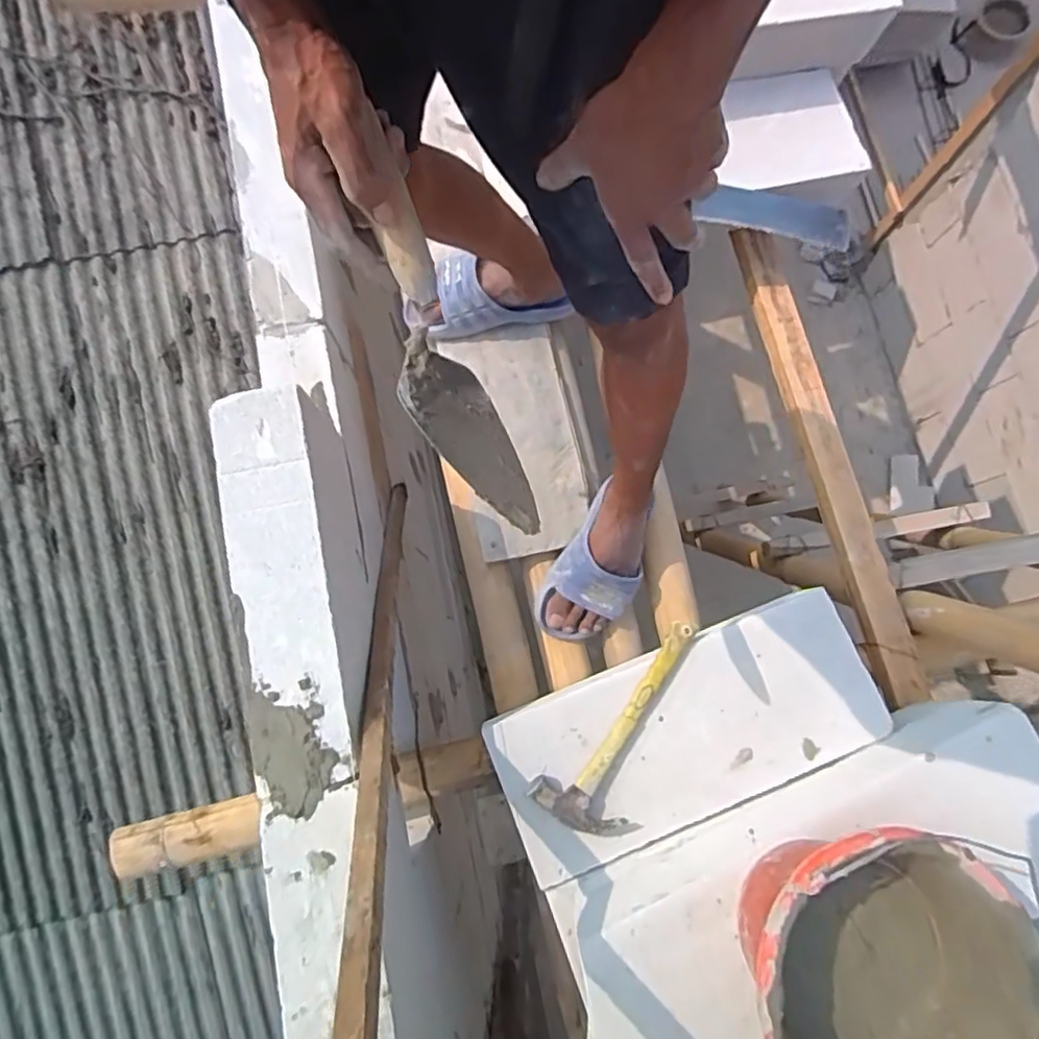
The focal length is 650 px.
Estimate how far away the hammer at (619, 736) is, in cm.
78.4
